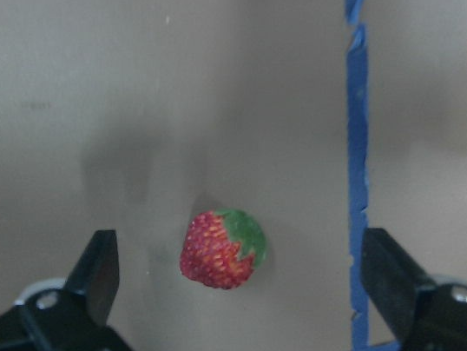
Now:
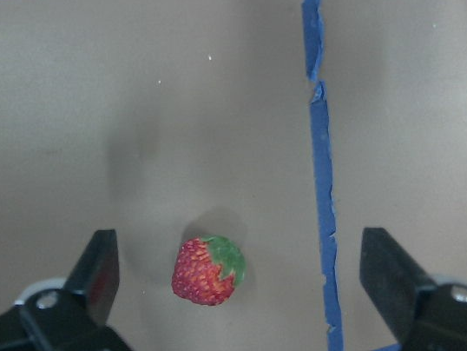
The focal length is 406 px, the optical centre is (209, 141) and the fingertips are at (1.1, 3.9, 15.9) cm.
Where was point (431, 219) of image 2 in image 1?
out of view
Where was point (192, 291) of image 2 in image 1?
[204, 272]
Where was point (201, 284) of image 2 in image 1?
[216, 264]
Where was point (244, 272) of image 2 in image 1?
[265, 251]
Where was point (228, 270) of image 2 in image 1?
[247, 249]
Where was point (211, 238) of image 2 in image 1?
[226, 212]
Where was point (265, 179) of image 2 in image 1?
[290, 144]
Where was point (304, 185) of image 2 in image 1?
[334, 152]
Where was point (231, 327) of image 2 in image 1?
[246, 312]
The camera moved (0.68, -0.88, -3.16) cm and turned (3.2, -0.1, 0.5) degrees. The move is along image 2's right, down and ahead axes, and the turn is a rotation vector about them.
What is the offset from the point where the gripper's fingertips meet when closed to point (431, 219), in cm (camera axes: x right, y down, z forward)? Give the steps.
In image 1: out of view, so can't triangulate
Estimated depth ≈ 22.7 cm
Right of the camera = (x − centre x) × depth / focal length = (431 − 209) × 22.7 / 406 = 12.4 cm
Down from the camera = (y − centre y) × depth / focal length = (219 − 141) × 22.7 / 406 = 4.4 cm
From the fingertips = (right, down, depth) − fingertips = (12.4, 4.4, 22.7) − (1.1, 3.9, 15.9) = (11.3, 0.5, 6.8) cm
Between the fingers? no
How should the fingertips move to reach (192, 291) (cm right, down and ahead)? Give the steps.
In image 1: (204, 272)
Lens distortion: small
Without the rotation = (204, 272) rotated by (-3.2, 0.1, -0.5) degrees = (206, 298)
Shift in x = 206 − 192 = 14 px
Pixels from centre = 206 − 209 = -3 px
Depth = (focal length × move right − pixels from centre × move ahead) / shift = (406 × 0.68 − (-3) × (-3.16)) / 14 = (276.08 − 9.48) / 14 = 266.6 / 14 = 19.0 cm
Right of the camera = (x − centre x) × depth / focal length = (192 − 209) × 19.0 / 406 = -0.8 cm
Down from the camera = (y − centre y) × depth / focal length = (291 − 141) × 19.0 / 406 = 7.0 cm
From the fingertips = (right, down, depth) − fingertips = (-0.8, 7.0, 19.0) − (1.1, 3.9, 15.9) = (-1.9, 3.1, 3.1) cm
Between the fingers? no
